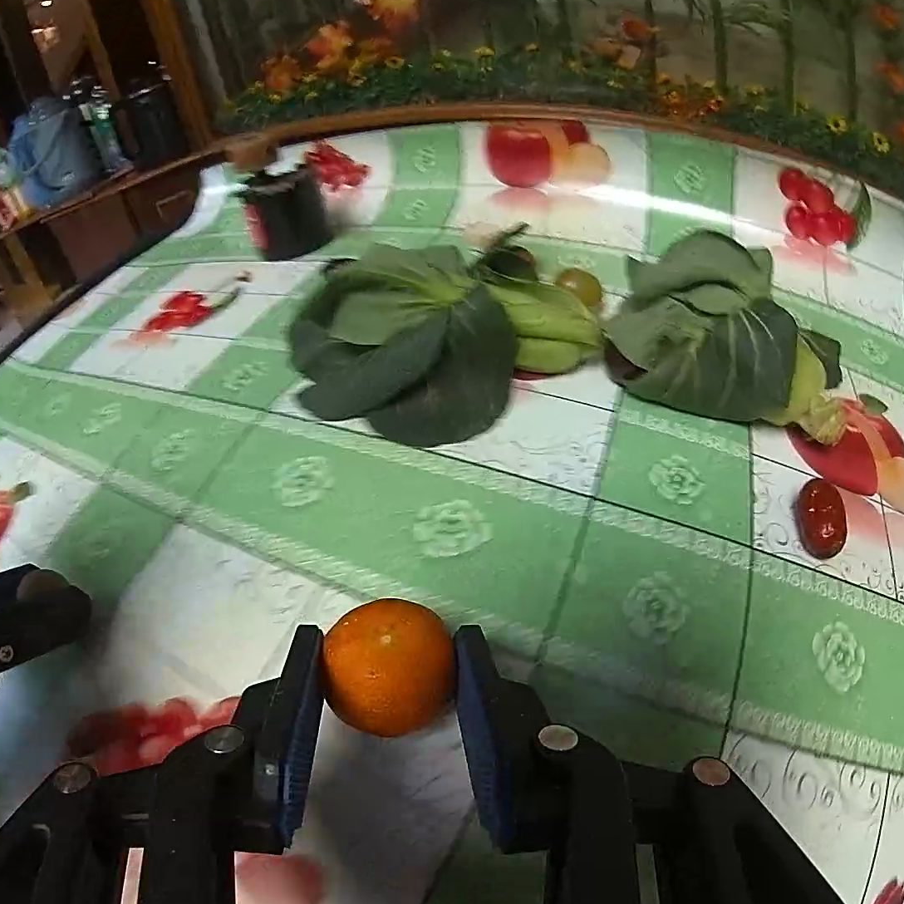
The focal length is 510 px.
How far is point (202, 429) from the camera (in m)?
0.219
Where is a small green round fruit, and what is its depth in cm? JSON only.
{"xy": [579, 285], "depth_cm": 20.7}
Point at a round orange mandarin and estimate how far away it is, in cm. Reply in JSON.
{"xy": [385, 665], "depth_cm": 10.4}
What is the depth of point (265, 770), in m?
0.072
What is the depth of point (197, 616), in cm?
15.9
